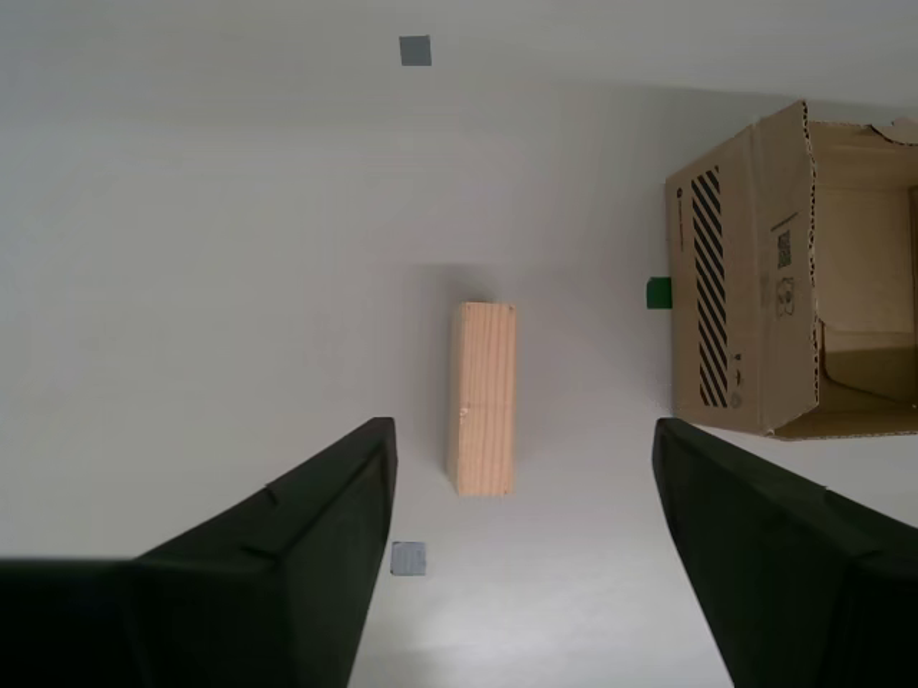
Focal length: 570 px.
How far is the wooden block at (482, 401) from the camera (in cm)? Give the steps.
Real span ≈ 12.3 cm
Opposite edges: (480, 495), (485, 303)
Apparent span = √((485 − 480)² + (495 − 303)²) = 192 px
Depth = focal length × real span ÷ apparent span = 570 × 12.3 ÷ 192 = 36.5 cm
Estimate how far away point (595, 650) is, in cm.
43.0
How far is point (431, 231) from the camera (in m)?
0.42
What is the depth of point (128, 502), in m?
0.39
